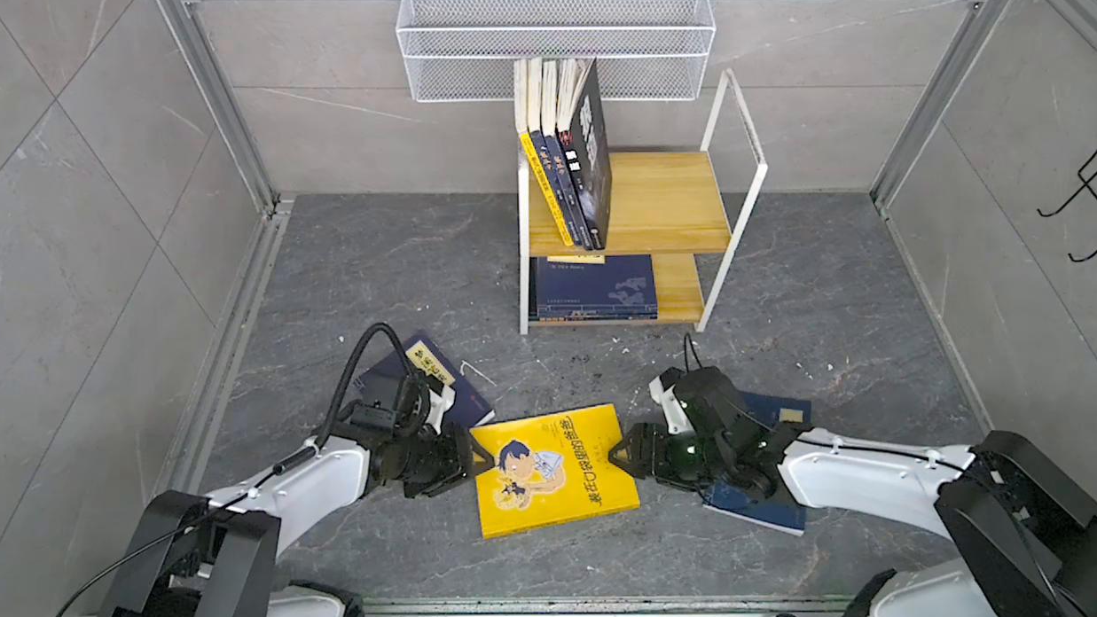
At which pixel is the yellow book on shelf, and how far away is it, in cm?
(521, 72), 80.2 cm
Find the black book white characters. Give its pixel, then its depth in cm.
(583, 137), 80.2 cm
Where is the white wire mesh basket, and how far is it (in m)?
(665, 35), 0.925 m
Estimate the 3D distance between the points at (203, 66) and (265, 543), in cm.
83.1
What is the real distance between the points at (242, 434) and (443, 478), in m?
0.350
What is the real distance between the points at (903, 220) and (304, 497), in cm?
116.6
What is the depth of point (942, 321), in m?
1.120
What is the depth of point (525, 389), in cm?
97.6
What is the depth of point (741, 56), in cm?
105.0
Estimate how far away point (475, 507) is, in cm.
85.3
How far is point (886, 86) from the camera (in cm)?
110.1
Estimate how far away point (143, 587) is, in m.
0.447
